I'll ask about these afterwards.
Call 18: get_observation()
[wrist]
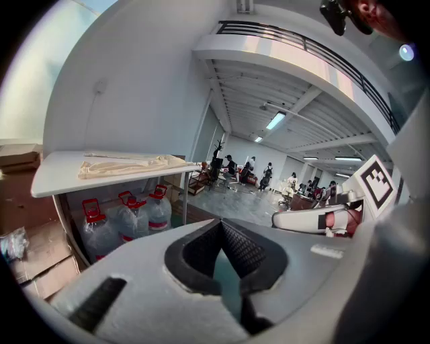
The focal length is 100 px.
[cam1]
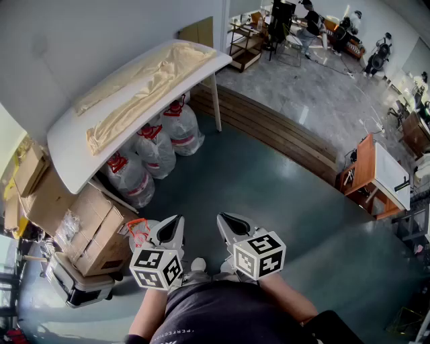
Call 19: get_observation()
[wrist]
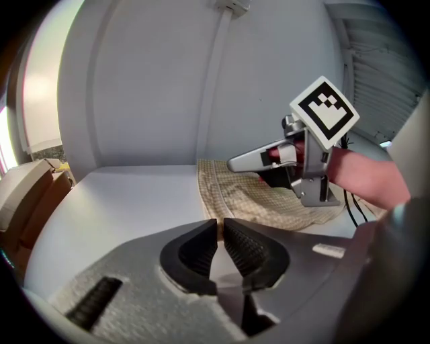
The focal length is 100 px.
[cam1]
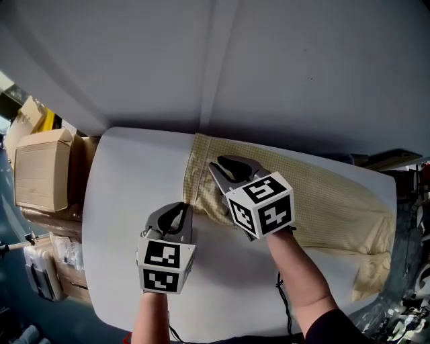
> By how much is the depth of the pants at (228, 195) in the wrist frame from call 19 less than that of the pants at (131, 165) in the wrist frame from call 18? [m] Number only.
0.32
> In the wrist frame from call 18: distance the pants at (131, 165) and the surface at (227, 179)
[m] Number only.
3.47
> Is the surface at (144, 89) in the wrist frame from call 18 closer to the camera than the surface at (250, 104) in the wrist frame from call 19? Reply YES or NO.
NO
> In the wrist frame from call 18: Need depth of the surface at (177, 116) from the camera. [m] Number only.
1.45
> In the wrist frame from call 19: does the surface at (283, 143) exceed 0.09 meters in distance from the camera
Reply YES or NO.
YES
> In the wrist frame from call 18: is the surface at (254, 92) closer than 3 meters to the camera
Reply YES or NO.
YES
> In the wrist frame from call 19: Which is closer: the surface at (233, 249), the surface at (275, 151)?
surface at (233, 249)
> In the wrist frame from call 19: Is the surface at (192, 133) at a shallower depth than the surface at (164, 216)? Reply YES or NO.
NO
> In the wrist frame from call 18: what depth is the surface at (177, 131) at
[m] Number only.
1.57
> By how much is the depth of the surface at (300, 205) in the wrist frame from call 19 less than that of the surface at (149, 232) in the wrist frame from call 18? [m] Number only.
0.58
